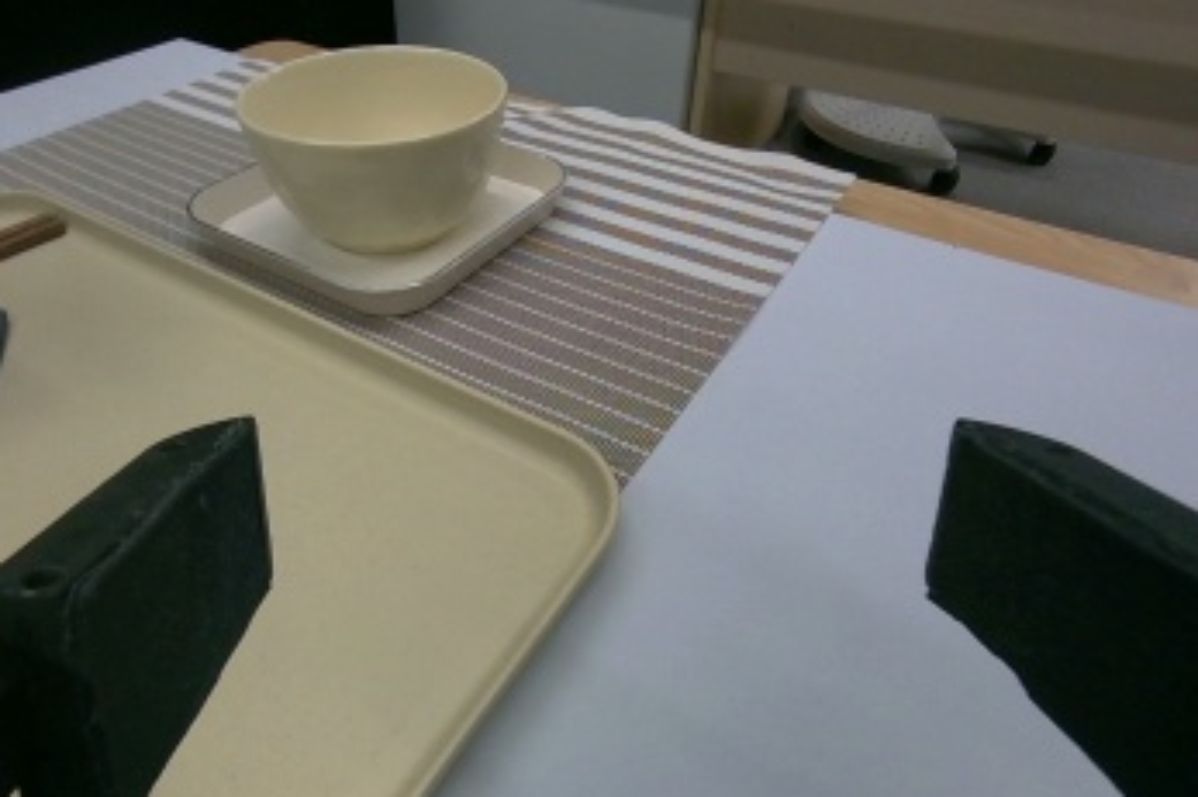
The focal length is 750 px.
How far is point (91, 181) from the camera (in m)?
0.42
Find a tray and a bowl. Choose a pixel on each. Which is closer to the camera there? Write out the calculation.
Tray: pixel (443, 502), depth ≈ 24.2 cm
Bowl: pixel (371, 119), depth ≈ 38.6 cm
Compare the depths: 24.2 < 38.6
Closer to the camera: tray
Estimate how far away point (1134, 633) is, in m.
0.07
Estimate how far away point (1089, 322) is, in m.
0.32
